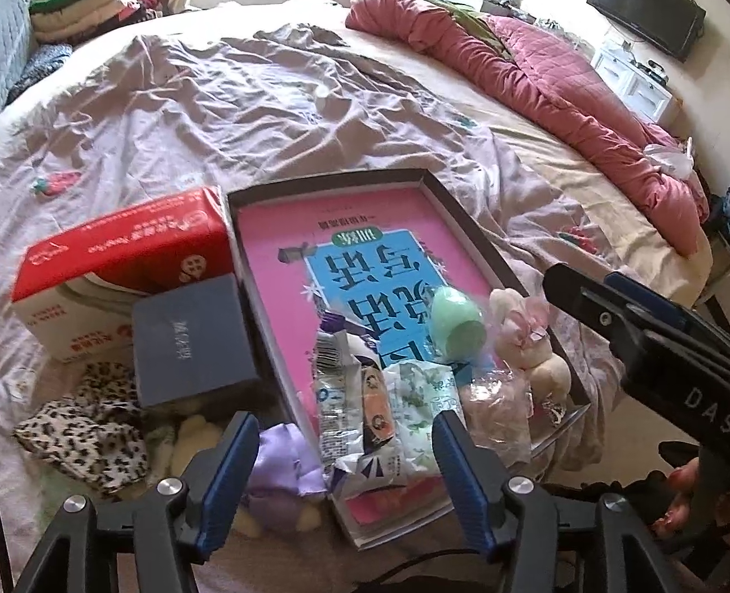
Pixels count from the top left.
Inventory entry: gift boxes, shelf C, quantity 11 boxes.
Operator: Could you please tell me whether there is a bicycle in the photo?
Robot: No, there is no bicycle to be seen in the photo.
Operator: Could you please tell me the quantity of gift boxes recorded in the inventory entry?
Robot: The recorded quantity is 11 boxes.
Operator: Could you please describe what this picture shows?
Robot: A bed with a rumpled, light-coloured sheet holds a shallow open box of wrapped items and a small plush toy, with a red and white box, a dark box and some fabric items beside it, and black gripper parts in the foreground.
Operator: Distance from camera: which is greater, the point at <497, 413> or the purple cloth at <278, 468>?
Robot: The point at <497, 413>
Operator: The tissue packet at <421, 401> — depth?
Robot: 8.3 inches
